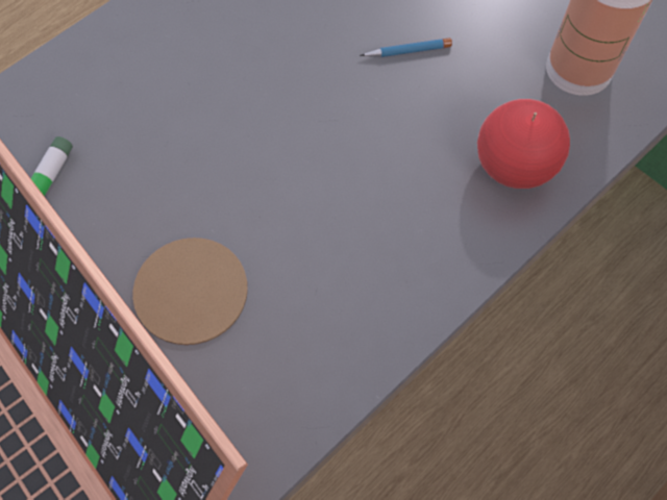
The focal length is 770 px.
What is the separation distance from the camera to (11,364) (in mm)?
655

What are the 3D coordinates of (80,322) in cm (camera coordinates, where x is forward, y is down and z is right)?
(53.5, 5.1, -17.7)

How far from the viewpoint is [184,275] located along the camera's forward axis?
0.700m

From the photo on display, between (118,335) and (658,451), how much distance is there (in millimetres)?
1174

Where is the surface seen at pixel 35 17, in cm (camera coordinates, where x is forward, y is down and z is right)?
(180.8, -55.3, -70.7)

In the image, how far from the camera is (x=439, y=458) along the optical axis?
1.371 m

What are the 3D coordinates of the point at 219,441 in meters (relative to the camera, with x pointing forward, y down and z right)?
(0.454, 0.113, -0.068)

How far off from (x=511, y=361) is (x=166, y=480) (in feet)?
3.384

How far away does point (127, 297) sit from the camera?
0.695m

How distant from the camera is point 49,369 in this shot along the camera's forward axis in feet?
1.996

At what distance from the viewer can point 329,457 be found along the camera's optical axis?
0.652 meters

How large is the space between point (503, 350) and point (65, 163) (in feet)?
3.138

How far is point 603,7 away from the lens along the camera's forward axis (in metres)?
0.685

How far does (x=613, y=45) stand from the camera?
724 millimetres

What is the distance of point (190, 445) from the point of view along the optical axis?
1.568ft

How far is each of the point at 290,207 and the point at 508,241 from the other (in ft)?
0.679
